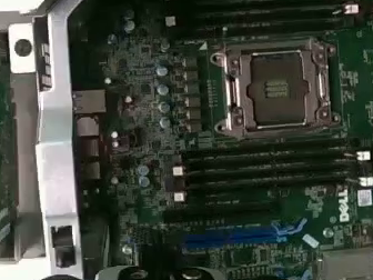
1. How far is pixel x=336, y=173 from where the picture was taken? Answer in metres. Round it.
About 0.37 metres.
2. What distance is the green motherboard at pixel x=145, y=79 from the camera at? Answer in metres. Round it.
Roughly 0.35 metres from the viewpoint.
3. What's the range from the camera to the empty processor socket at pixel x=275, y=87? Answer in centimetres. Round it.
About 36 centimetres.
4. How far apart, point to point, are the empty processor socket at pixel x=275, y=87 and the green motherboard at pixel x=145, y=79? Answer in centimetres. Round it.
About 10 centimetres.
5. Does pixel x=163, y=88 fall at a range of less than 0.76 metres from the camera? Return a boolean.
true
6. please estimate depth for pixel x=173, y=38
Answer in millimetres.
Roughly 346 millimetres.
